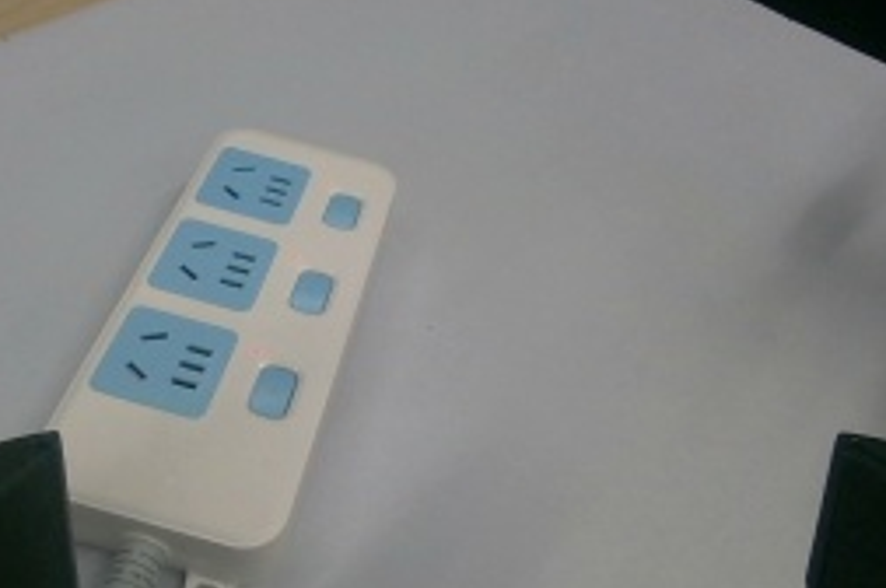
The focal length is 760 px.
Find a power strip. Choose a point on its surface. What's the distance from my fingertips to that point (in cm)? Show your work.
Where the fingertips would meet: pixel (436, 456), depth: about 11.4 cm
Power strip: pixel (187, 414), depth: about 21.6 cm
Forward = object depth - fingertip depth = 21.6 - 11.4 = 10.2 cm
Right of the fingertips: about -6.2 cm
Down from the fingertips: about -0.5 cm
Total distance = sqrt(forward^2 + right^2 + down^2) = sqrt(10.2^2 + (-6.2)^2 + (-0.5)^2) = 11.9 cm
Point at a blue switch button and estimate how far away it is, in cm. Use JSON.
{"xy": [274, 383], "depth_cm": 22.8}
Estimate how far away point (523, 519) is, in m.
0.248
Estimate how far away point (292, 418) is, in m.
0.222
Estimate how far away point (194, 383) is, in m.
0.222
